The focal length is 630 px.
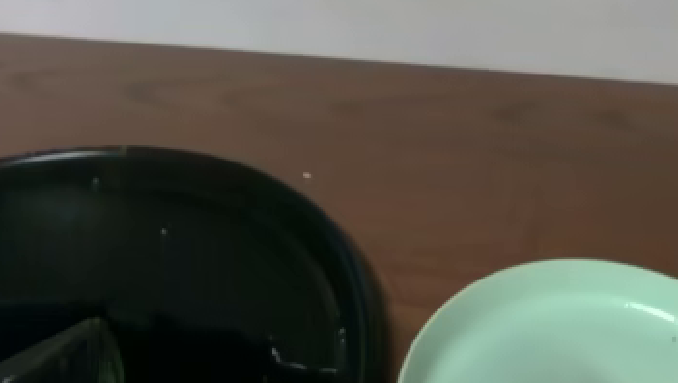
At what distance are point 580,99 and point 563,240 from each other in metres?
0.21

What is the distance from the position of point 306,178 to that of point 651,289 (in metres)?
0.24

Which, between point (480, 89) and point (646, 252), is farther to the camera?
point (480, 89)

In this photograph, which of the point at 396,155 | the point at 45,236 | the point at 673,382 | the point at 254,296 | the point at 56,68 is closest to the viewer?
the point at 673,382

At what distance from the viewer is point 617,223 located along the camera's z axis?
0.39 metres

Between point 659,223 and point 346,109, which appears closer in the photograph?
point 659,223

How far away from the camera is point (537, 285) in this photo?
311mm

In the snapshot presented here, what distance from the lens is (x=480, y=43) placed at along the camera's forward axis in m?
0.58

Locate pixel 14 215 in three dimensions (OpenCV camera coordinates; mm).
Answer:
(-200, 14, 421)

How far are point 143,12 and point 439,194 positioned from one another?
38.9 cm

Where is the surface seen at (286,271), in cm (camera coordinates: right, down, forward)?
(-2.8, 4.5, 36.5)

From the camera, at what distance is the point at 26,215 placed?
0.42 m

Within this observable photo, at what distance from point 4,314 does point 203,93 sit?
26.9 centimetres

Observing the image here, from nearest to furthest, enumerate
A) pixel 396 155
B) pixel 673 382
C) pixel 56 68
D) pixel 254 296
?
pixel 673 382
pixel 254 296
pixel 396 155
pixel 56 68

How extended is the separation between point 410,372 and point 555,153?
25.8cm

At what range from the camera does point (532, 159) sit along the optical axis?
459 millimetres

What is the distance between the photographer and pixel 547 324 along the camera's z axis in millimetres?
306

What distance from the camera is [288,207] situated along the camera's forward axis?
1.289 ft

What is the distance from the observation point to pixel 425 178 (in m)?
0.44

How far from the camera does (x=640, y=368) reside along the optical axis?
286 mm

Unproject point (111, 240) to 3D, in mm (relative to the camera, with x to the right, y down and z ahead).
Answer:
(-134, 29, 397)

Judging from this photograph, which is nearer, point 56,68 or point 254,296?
point 254,296

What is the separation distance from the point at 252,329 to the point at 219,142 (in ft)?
0.67
